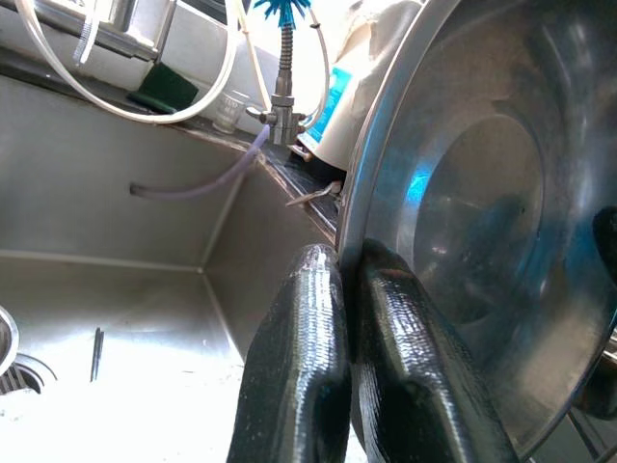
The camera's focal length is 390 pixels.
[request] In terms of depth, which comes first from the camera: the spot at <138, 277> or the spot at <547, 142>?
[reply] spot at <547, 142>
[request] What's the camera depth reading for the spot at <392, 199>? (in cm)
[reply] 12.3
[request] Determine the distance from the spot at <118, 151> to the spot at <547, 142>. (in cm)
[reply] 46.9
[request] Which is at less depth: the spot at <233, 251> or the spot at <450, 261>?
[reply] spot at <450, 261>
